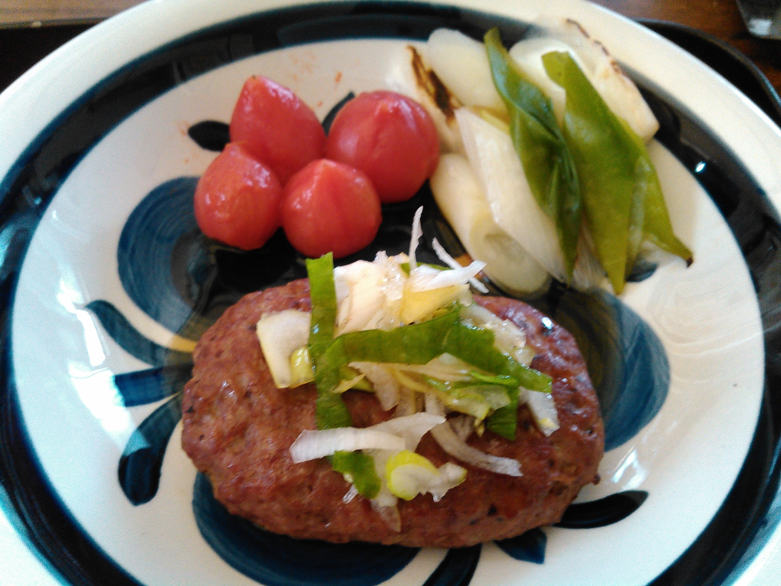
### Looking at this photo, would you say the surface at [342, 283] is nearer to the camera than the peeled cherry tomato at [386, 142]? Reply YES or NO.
YES

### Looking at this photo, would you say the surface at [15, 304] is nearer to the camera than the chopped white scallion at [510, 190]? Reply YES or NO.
YES

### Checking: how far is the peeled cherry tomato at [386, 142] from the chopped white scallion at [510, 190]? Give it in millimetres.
Looks like 38 millimetres.

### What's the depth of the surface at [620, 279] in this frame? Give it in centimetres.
The surface at [620, 279] sits about 19.4 centimetres away.

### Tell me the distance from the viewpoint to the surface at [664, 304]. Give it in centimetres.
The camera is 19.1 centimetres from the surface at [664, 304].

